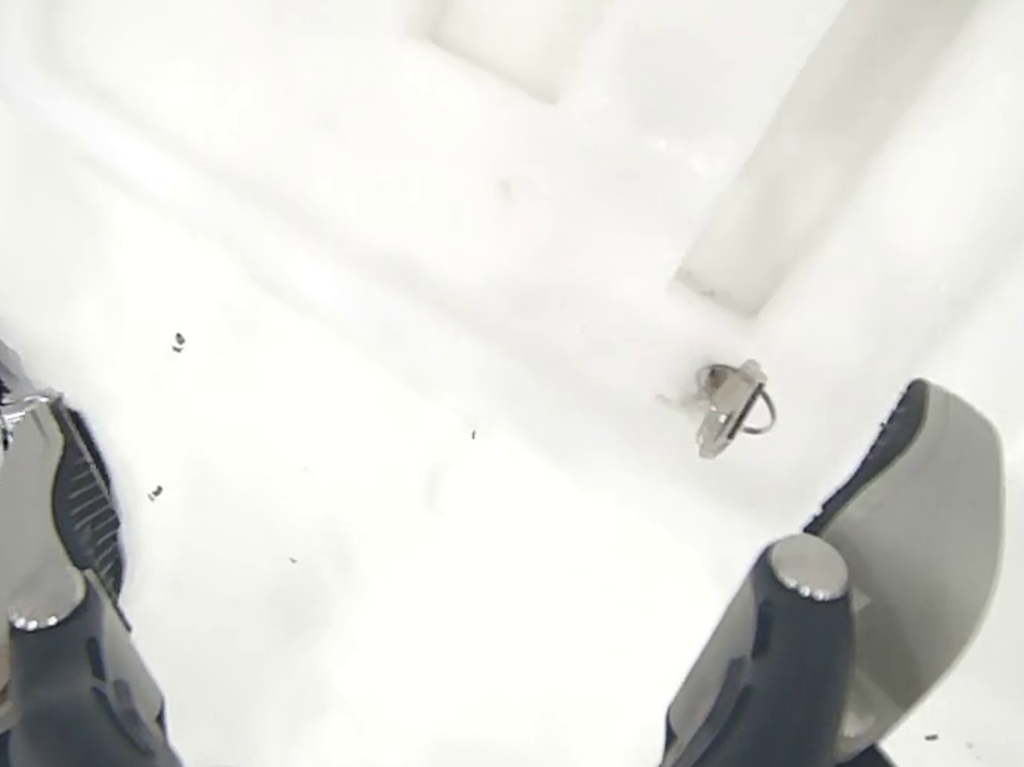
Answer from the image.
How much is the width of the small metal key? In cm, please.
Just about 1.7 cm.
